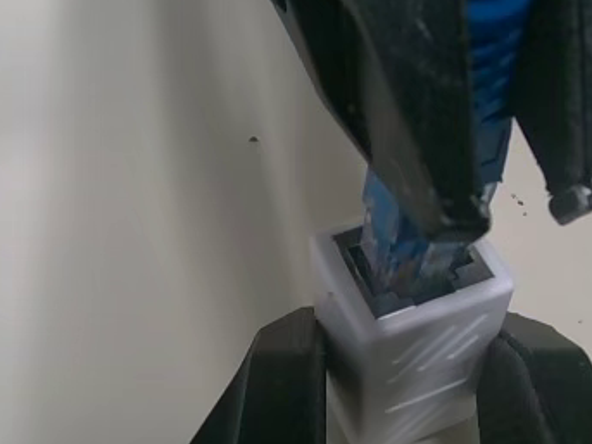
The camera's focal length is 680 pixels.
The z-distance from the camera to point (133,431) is eleven centimetres.
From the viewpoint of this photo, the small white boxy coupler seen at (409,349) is eight centimetres away.
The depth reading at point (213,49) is fifteen centimetres.
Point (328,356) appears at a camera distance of nine centimetres.
